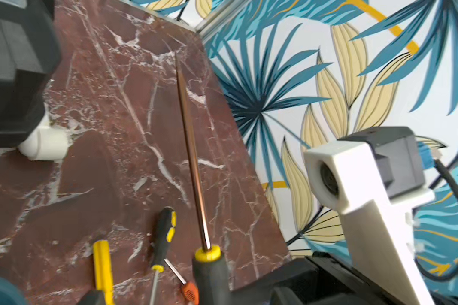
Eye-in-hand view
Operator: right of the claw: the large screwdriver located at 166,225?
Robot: No.
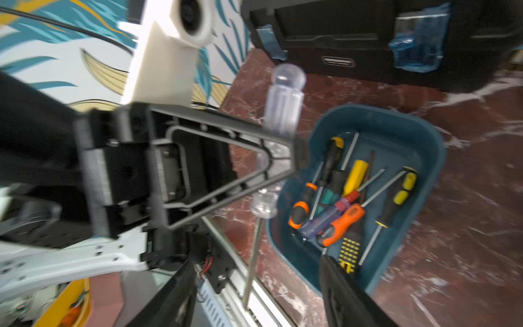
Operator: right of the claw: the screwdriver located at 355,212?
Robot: Yes.
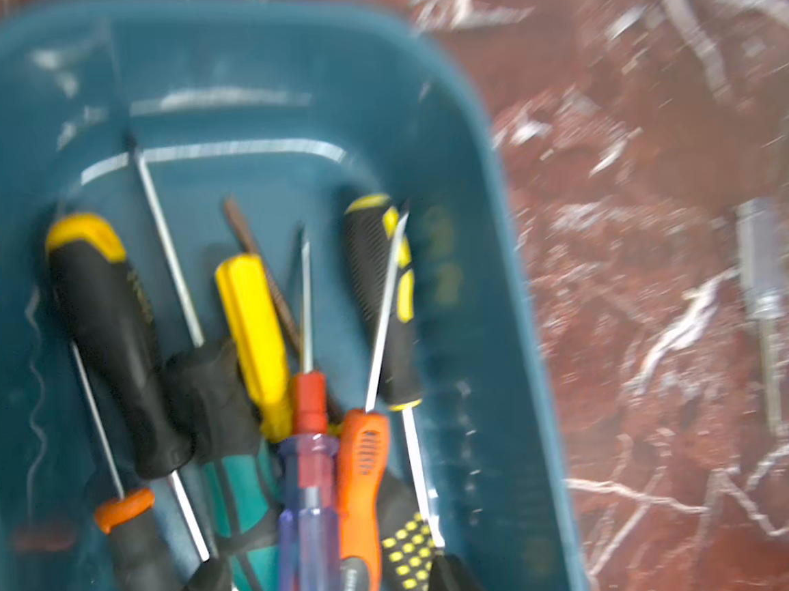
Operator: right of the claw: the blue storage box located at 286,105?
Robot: No.
